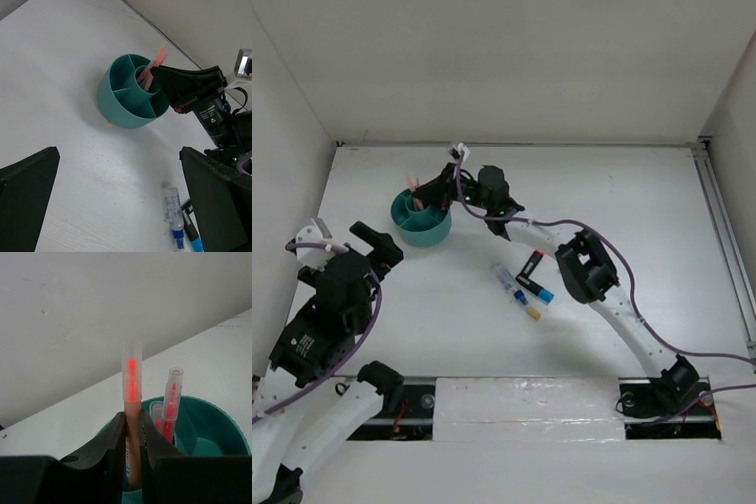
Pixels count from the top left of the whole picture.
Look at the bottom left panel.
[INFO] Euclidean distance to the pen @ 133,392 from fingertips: 2.1cm
